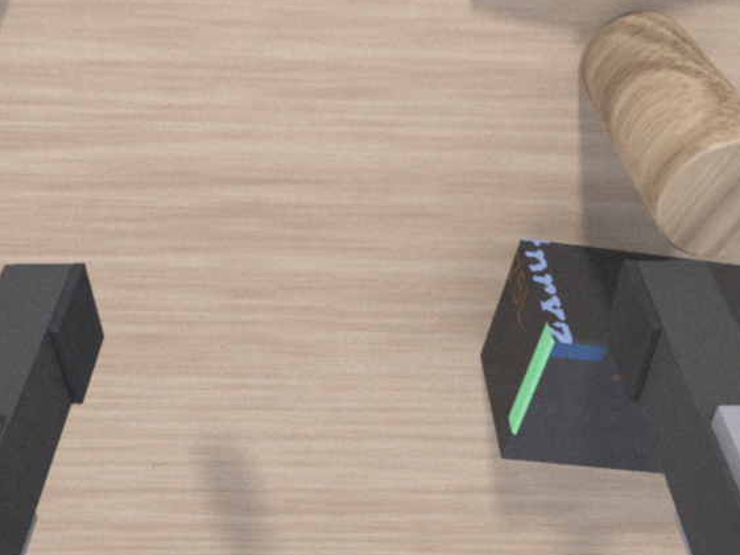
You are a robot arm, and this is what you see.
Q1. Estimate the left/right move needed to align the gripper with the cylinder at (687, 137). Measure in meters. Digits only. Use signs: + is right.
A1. 0.056

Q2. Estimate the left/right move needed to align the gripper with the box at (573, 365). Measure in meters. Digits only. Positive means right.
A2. 0.050

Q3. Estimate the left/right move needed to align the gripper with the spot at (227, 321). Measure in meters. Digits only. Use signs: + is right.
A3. -0.034

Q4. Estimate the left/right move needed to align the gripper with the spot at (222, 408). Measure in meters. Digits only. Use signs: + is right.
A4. -0.039

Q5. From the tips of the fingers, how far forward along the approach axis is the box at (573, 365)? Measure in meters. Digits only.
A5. 0.016

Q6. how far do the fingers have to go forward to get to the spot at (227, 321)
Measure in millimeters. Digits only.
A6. 52

